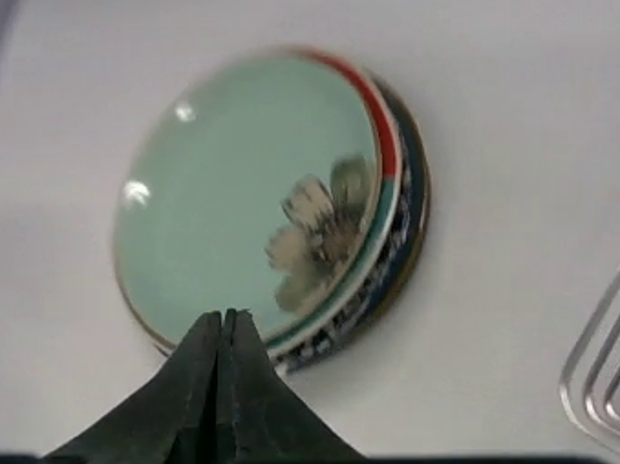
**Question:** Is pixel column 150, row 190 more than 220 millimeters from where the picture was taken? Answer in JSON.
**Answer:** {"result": true}

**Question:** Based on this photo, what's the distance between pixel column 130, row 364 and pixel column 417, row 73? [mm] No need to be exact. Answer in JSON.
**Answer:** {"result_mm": 296}

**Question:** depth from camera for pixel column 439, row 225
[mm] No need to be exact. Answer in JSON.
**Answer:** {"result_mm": 459}

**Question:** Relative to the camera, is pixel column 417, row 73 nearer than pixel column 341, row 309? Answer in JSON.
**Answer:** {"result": false}

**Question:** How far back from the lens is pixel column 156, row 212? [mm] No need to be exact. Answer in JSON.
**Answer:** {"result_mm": 516}

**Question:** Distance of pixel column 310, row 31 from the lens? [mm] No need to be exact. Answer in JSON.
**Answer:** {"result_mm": 572}

